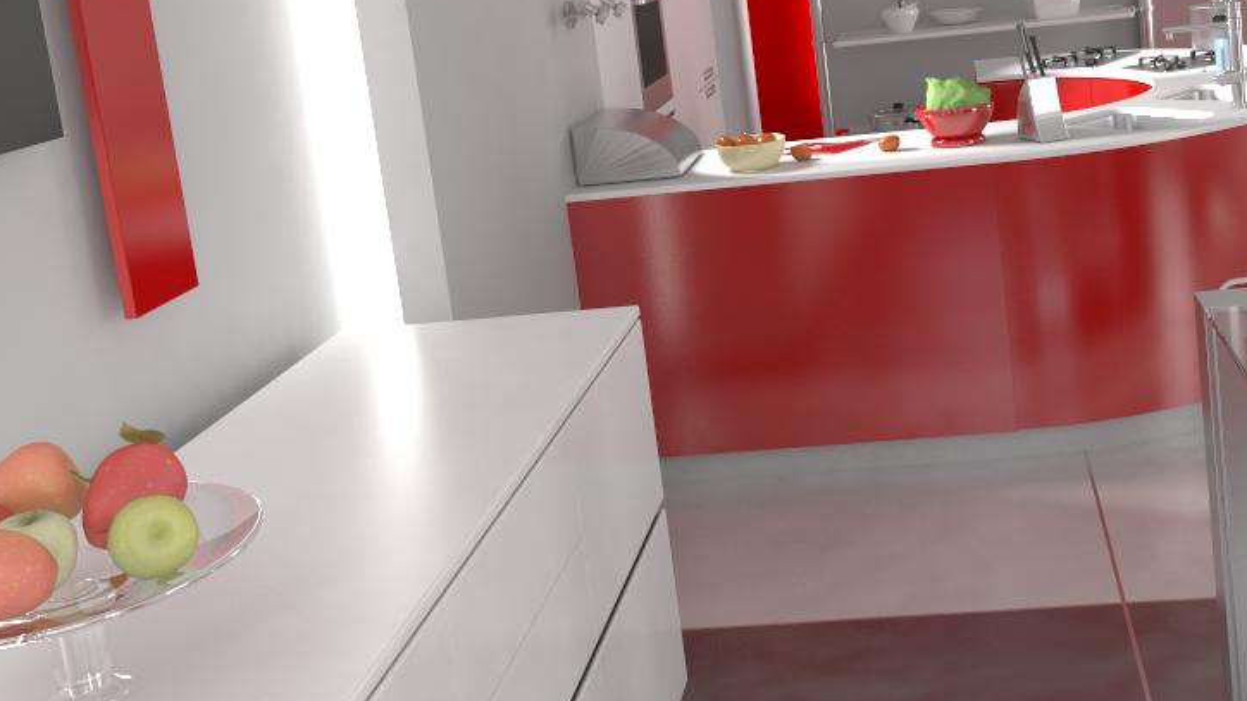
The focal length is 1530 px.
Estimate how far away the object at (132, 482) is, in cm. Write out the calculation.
Edges: (83, 526), (182, 464)
True span ~ 12.5 cm
Span in pixels = sqrt((182 - 83)**2 + (526 - 464)**2) = 117 px
Depth = focal length * true span / span in pixels = 1530 * 12.5 / 117 = 163.5 cm
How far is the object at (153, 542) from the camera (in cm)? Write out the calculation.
Edges: (107, 539), (199, 539)
True span ~ 9.2 cm
Span in pixels = 199 - 107 = 92 px
Depth = focal length * true span / span in pixels = 1530 * 9.2 / 92 = 153.0 cm
